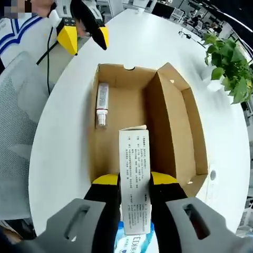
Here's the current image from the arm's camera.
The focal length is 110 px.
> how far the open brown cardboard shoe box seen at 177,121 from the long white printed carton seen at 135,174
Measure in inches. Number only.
7.6
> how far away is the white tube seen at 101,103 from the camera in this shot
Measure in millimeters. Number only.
258
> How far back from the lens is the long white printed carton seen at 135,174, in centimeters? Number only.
9.1
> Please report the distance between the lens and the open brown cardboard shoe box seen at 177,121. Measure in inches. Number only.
9.5
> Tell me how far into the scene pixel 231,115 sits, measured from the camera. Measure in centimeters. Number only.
42.9
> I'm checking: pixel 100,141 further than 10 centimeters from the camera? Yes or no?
Yes
